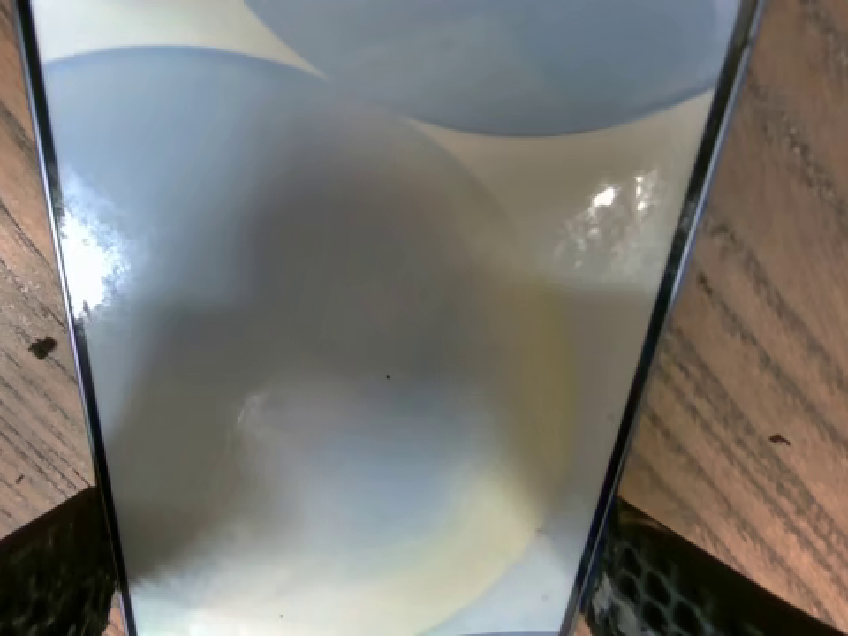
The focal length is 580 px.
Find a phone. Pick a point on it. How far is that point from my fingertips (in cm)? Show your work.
Where the fingertips would meet: at (352, 522), depth ≈ 9.5 cm
Phone: at (375, 186), depth ≈ 6.7 cm
Forward = object depth - fingertip depth = 6.7 - 9.5 = -2.8 cm
Right of the fingertips ≈ 0.3 cm
Down from the fingertips ≈ -4.9 cm
Distance = √(forward² + right² + down²) = √((-2.8)² + 0.3² + (-4.9)²) = 5.7 cm
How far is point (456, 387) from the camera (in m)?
0.076
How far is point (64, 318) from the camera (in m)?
0.083
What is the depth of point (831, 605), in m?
0.103
